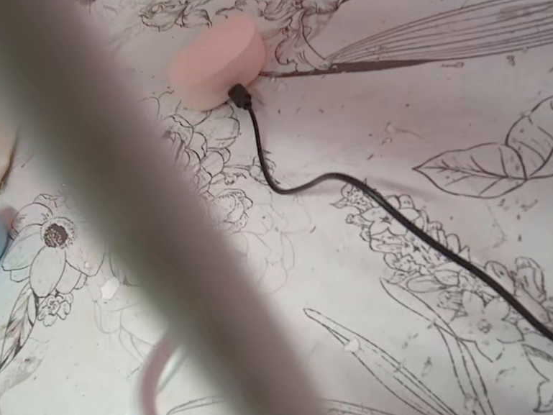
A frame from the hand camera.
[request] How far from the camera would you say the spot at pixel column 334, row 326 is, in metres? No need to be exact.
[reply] 0.20 metres.
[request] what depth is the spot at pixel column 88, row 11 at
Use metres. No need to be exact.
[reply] Its depth is about 0.43 metres.
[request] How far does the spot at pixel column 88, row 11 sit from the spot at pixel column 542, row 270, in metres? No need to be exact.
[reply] approx 0.41 metres
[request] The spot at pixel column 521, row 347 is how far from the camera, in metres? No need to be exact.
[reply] I'd say 0.18 metres.
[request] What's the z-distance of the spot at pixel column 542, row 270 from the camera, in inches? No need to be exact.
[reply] It's roughly 7 inches from the lens.
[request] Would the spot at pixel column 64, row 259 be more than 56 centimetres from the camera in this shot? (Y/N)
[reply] N
